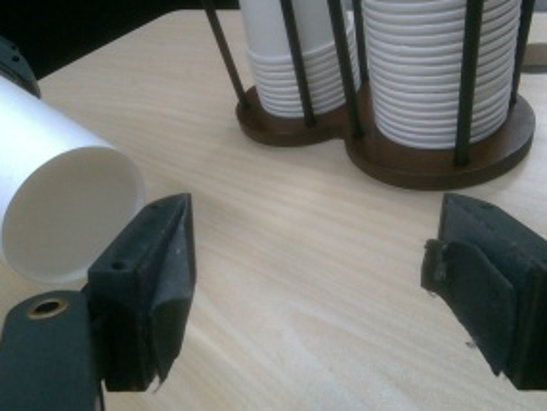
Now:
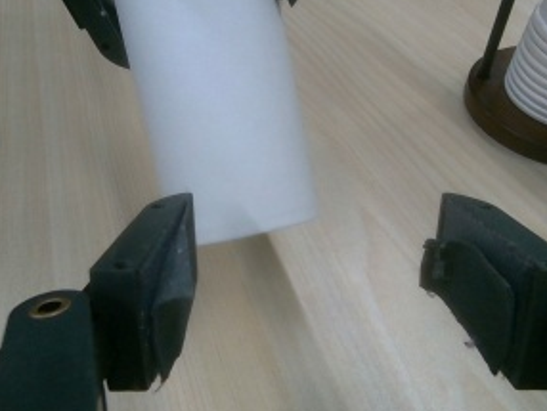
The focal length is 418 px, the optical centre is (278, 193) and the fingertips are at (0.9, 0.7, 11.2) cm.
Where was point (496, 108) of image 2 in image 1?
[263, 124]
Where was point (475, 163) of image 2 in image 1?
[263, 168]
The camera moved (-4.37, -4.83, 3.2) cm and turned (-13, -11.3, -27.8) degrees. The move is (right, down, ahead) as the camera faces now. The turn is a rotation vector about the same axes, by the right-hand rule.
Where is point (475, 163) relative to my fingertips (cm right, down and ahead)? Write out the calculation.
Match in image 1: (263, 168)
Lens distortion: small
With the camera's turn undone = (263, 168) rotated by (13, 11.3, 27.8) degrees = (382, 88)
Parallax in x = 382 − 475 = -93 px
Pixels from centre = 382 − 278 = 104 px
Depth = (focal length × move right − pixels from centre × move ahead) ÷ parallax = (418 × (-4.37) − 104 × 3.2) ÷ (-93) = (-1826.66 − 332.8) ÷ (-93) = -2159.46 ÷ (-93) = 23.2 cm
Right of the camera = (x − centre x) × depth ÷ focal length = (475 − 278) × 23.2 ÷ 418 = 10.9 cm
Down from the camera = (y − centre y) × depth ÷ focal length = (163 − 193) × 23.2 ÷ 418 = -1.7 cm
From the fingertips = (right, down, depth) − fingertips = (10.9, -1.7, 23.2) − (0.9, 0.7, 11.2) = (10.0, -2.4, 12.0) cm
Between the fingers? no
